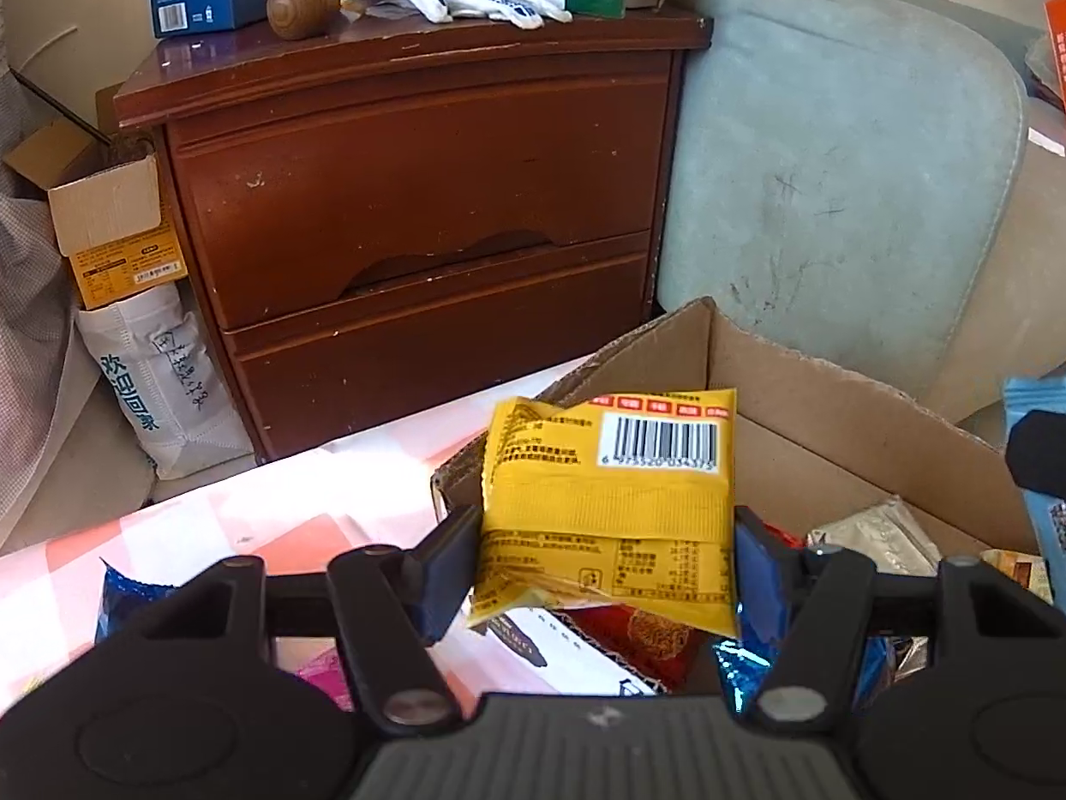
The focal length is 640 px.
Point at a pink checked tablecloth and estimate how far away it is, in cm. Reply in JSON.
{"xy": [210, 522], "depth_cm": 28.3}
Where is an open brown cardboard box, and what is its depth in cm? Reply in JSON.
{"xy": [853, 418], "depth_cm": 31.8}
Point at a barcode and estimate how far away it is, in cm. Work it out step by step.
Position in the image: (659, 443)
Opposite edges: (600, 439), (718, 446)
Apparent size = √((718 − 600)² + (446 − 439)²) = 118 px
Real size ≈ 2.8 cm
Distance = focal length × real size / apparent size = 640 × 2.8 / 118 = 15.2 cm
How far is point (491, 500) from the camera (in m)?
0.14
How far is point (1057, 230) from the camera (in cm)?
54.2
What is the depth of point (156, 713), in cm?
4.8
